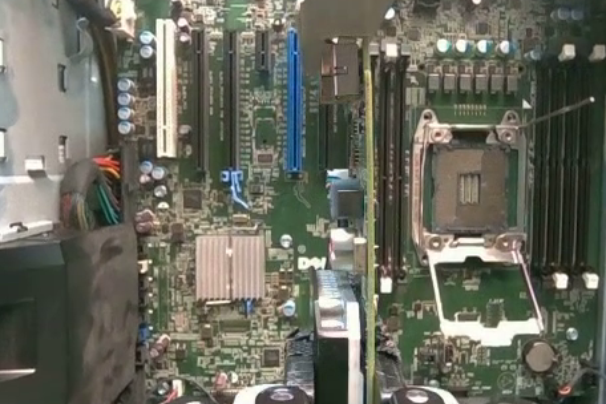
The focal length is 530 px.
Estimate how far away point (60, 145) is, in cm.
27.8
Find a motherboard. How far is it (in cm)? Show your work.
Location: (480, 64)
Endpoints: (140, 188), (598, 167)
Span in the image = √((598 − 140)² + (188 − 167)²) = 458 px
True span ≈ 30.3 cm
Depth = focal length × true span ÷ span in the image = 530 × 30.3 ÷ 458 = 35.1 cm
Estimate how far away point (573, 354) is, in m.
0.356
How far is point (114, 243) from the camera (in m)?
0.285
